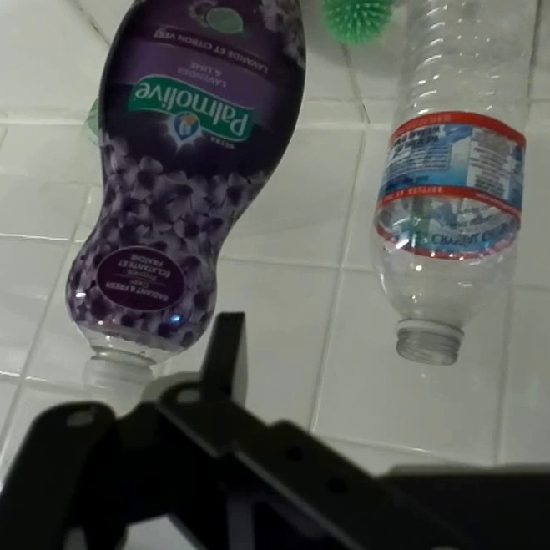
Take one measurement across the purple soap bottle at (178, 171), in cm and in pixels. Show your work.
Actual size: about 8.0 cm
Edge pixels: (100, 157), (263, 186)
Apparent size = sqrt((263 - 100)^2 + (186 - 157)^2) = 166 px
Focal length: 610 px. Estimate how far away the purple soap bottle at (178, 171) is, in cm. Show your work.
Depth = focal length * actual size / apparent size = 610 * 8.0 / 166 = 29.4 cm
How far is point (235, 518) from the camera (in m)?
0.097
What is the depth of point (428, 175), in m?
0.252
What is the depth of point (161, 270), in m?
0.270
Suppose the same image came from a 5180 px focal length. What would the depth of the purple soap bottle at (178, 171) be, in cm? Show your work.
Depth = focal length * actual size / apparent size = 5180 * 8.0 / 166 = 249.6 cm
